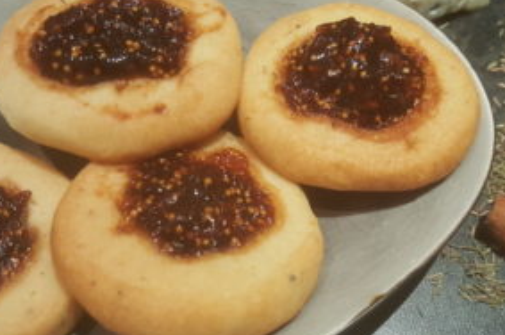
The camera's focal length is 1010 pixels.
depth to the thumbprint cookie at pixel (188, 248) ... 0.238 meters.
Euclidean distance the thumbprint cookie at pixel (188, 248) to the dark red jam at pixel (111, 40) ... 0.059 meters.
